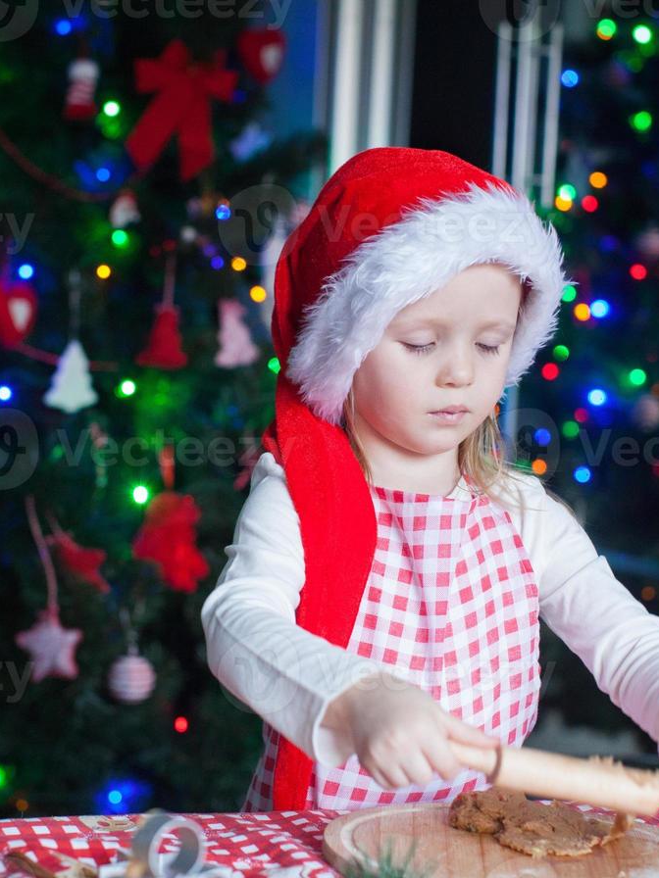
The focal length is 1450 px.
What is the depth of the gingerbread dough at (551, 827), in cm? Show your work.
Opposite edges: (451, 805), (618, 838)
Real size ≈ 12.2 cm
Size in the image = sqrt((618 - 451)^2 + (838 - 805)^2) = 170 px
Distance from the camera = focal length * real size / size in the image = 1450 * 12.2 / 170 = 104.1 cm
